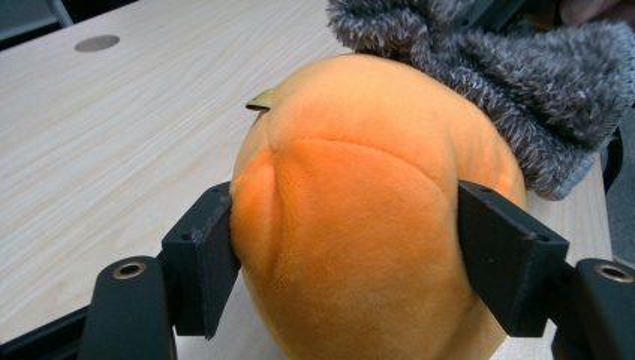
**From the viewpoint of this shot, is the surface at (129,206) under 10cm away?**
No

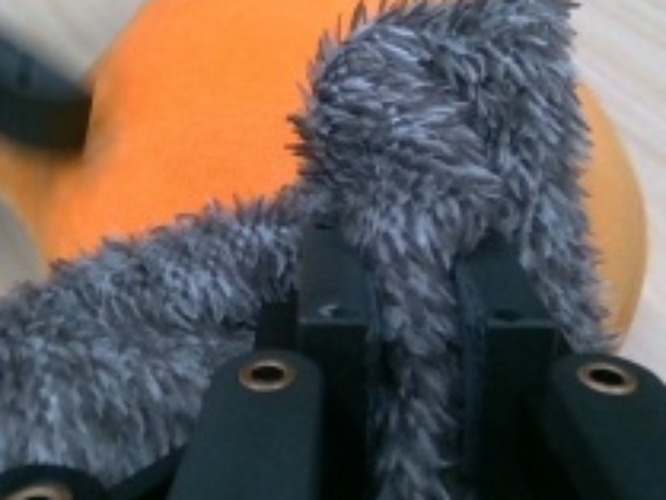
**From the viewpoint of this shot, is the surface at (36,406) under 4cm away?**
No

